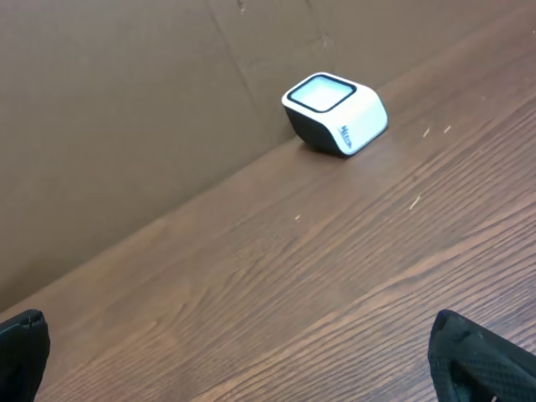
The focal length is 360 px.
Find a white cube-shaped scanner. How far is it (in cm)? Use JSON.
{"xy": [336, 112], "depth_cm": 47.5}
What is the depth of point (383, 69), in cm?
63.2
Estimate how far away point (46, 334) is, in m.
0.096
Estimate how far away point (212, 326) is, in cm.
35.6
